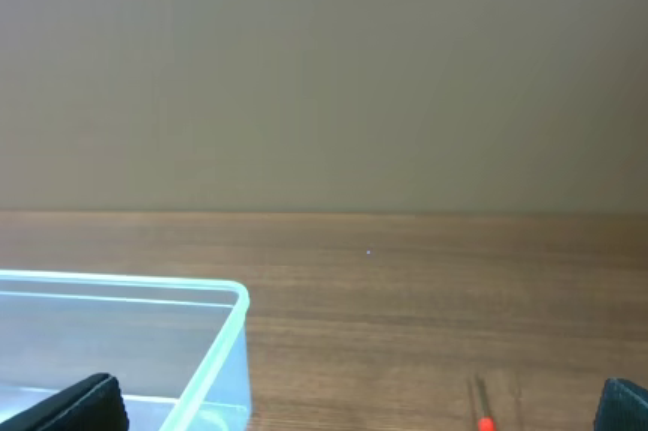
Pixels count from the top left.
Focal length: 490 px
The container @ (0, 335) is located 38.7 centimetres from the end effector's fingertips.
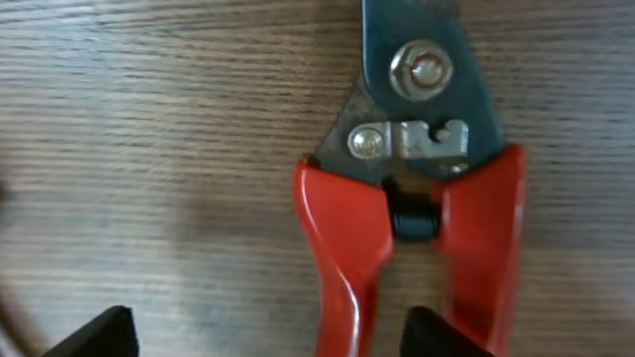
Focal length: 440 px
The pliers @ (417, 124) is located 5.4 centimetres from the end effector's fingertips.
